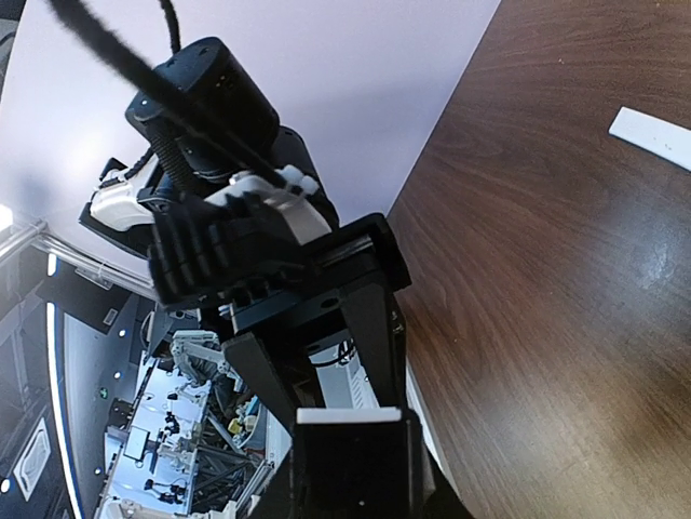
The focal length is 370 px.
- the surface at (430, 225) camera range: 0.521 metres.
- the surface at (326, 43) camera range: 0.594 metres.
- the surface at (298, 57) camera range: 0.601 metres.
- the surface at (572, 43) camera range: 0.325 metres.
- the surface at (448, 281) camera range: 0.424 metres.
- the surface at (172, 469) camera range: 2.922 metres.
